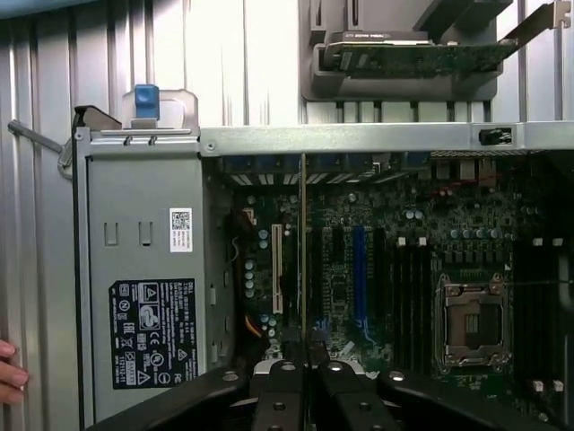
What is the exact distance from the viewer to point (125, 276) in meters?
0.205

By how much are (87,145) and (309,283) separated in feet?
0.754

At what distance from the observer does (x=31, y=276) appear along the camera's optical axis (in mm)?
364

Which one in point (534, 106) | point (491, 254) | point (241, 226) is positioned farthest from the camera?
point (534, 106)

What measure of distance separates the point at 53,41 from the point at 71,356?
1.079 ft

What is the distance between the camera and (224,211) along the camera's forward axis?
0.294 metres

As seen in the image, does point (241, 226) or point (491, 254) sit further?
point (491, 254)

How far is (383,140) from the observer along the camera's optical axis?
20.4 cm

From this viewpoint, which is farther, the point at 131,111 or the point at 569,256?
the point at 569,256

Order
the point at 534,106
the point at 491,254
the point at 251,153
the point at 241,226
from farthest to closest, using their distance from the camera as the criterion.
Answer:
the point at 534,106
the point at 491,254
the point at 241,226
the point at 251,153

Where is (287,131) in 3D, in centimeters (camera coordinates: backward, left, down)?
(-20.1, -0.1, -5.0)

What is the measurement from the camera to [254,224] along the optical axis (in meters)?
0.334

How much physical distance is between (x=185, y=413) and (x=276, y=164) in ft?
0.598

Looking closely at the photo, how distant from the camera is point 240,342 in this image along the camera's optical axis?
336mm

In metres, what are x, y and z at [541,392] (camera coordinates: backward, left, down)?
(-0.359, -0.262, 0.177)

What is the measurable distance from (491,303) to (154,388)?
322mm

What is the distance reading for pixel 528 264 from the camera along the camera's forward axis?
35.7cm

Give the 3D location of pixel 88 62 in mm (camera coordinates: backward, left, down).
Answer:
(-364, 206, -164)

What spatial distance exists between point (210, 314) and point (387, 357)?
0.214m

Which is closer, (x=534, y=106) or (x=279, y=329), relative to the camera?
(x=279, y=329)

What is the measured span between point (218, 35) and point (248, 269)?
0.244 metres

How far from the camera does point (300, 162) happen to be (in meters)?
0.236

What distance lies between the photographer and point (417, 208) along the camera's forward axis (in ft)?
1.169
